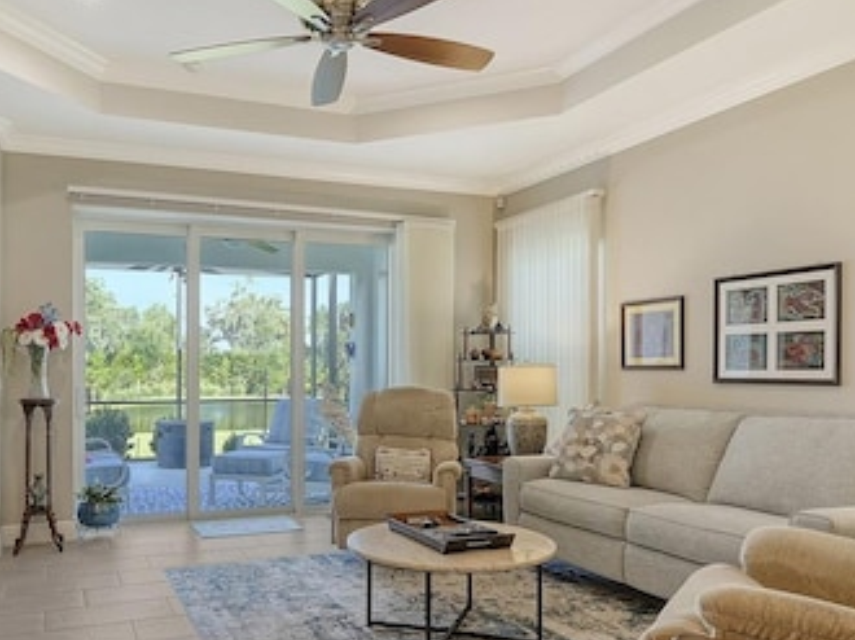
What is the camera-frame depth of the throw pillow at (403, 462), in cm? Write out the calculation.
Opposite edges: (374, 463), (431, 466)
True span across the view ≈ 37.4 cm
Span in the image = √((431 − 374)² + (466 − 463)²) = 57 px
Focal length ≈ 740 px
Distance = focal length × true span / span in the image = 740 × 37.4 / 57 = 485.5 cm
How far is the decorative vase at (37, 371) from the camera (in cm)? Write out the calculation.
Opposite edges: (37, 344), (40, 399)
True span across the view ≈ 35.8 cm
Span in the image = √((40 − 37)² + (399 − 344)²) = 55 px
Distance = focal length × true span / span in the image = 740 × 35.8 / 55 = 481.7 cm
